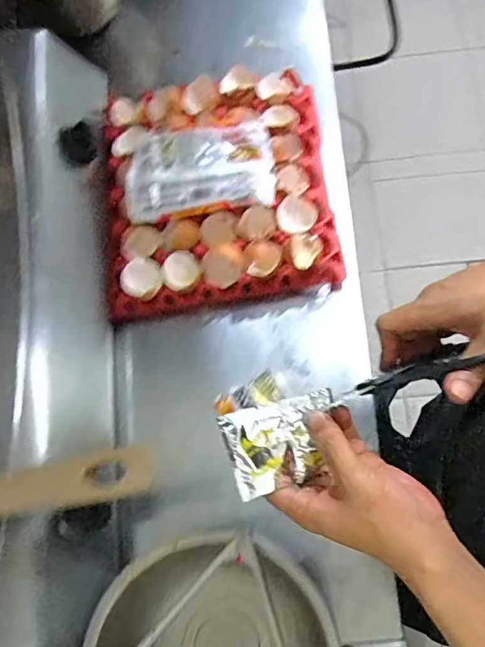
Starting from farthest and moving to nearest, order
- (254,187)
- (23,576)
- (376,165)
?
(376,165), (254,187), (23,576)

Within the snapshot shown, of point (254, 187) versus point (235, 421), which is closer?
point (235, 421)

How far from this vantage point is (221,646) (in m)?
0.49

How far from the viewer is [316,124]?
2.183ft

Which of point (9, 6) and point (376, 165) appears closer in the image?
point (9, 6)

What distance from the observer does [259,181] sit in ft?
1.90

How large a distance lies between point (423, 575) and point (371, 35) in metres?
1.64

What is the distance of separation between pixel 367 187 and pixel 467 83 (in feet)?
1.76

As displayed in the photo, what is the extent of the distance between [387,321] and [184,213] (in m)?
0.29

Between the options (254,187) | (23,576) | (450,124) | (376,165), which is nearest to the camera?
(23,576)

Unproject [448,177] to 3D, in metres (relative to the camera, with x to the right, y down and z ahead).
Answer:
(0.638, -0.447, 1.539)

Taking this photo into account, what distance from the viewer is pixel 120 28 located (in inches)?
32.19

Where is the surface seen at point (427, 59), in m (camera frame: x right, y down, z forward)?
(0.592, -0.829, 1.620)

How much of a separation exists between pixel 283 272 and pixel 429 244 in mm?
1099

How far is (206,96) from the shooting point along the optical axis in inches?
25.97

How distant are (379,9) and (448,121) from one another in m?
0.44

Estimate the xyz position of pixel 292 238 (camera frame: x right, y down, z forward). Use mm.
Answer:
(59, -96, 585)

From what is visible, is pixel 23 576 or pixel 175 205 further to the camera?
pixel 175 205

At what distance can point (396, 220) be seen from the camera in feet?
5.04

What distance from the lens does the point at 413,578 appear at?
304 mm

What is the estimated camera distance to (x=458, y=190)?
1.53 m

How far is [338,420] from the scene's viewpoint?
36.7 centimetres

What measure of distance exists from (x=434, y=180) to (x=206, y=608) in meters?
1.42
